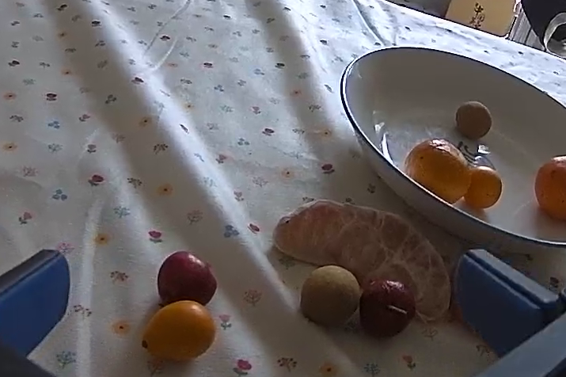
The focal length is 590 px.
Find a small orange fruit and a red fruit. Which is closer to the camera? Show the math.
Small orange fruit: at (180, 330), depth ~ 21.4 cm
Red fruit: at (186, 277), depth ~ 23.6 cm
Comparison: 21.4 < 23.6
Closer to the camera: small orange fruit
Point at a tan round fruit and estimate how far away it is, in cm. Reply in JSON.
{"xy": [330, 295], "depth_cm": 24.7}
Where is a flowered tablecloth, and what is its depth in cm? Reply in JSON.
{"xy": [18, 93], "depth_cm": 34.0}
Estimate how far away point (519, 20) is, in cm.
134.7
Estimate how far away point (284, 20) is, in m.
0.498
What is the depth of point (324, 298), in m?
0.246
